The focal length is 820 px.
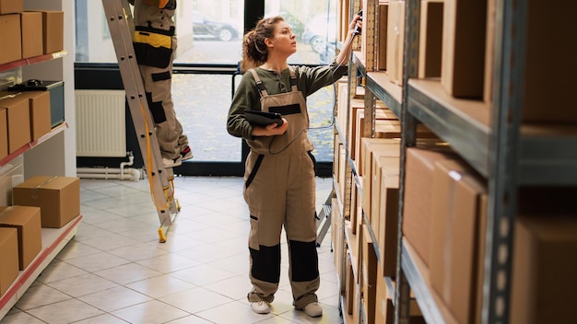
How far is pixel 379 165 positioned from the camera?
8.03ft

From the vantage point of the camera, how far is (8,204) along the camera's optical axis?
518cm

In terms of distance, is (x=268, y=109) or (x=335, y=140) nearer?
(x=268, y=109)

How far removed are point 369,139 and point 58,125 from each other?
3003 mm

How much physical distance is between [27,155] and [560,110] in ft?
17.0

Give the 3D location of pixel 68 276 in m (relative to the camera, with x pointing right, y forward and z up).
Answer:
(-1.33, 4.93, -0.69)

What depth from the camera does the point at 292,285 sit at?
4.41 meters

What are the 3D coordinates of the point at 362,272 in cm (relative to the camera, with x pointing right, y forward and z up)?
(28, 314, -43)

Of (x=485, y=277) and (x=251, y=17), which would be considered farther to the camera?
(x=251, y=17)

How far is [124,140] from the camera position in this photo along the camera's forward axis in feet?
24.7

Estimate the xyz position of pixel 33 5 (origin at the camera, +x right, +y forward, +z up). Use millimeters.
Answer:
(-1806, 5793, 1107)

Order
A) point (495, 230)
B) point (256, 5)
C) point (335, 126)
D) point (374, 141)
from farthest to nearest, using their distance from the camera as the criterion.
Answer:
point (256, 5), point (335, 126), point (374, 141), point (495, 230)

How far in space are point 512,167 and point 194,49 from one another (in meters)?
6.65

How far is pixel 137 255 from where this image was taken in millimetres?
5383

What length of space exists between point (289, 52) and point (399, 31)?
1921 mm

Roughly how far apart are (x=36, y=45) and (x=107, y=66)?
267 cm

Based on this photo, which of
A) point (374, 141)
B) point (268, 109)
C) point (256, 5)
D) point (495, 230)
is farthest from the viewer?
point (256, 5)

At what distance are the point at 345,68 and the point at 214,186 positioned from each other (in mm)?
3266

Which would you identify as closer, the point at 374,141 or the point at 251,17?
the point at 374,141

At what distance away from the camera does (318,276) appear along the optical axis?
14.5 ft

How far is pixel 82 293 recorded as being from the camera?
4660 millimetres

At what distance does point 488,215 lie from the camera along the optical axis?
1.20 m

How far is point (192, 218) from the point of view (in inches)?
249
